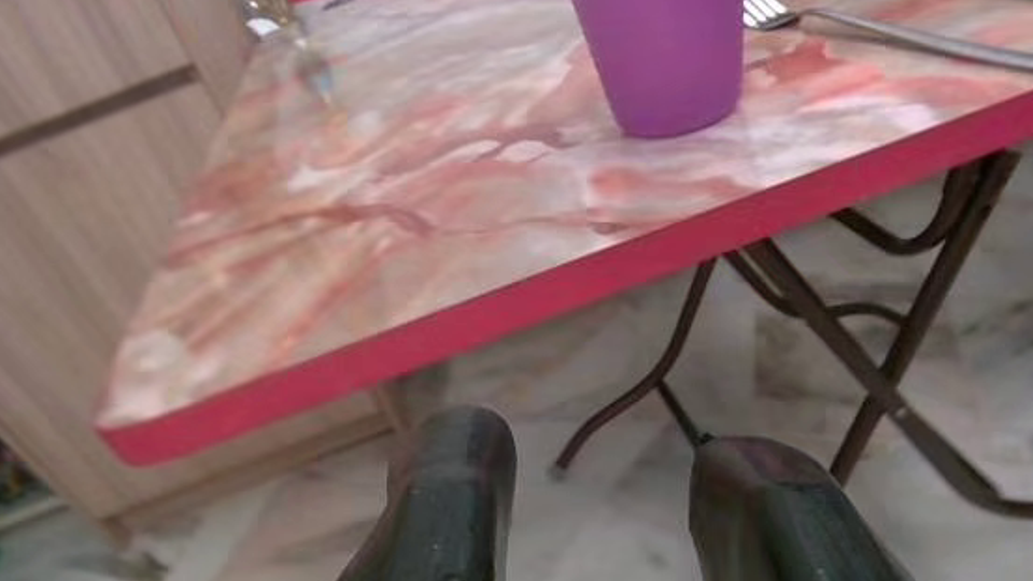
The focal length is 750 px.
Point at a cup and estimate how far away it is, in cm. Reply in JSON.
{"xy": [656, 17], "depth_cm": 28.1}
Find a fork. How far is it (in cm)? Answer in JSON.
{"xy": [901, 36], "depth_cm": 32.3}
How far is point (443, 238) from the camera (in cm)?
30.4
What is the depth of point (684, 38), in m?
0.29
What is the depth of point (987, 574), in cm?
87.6
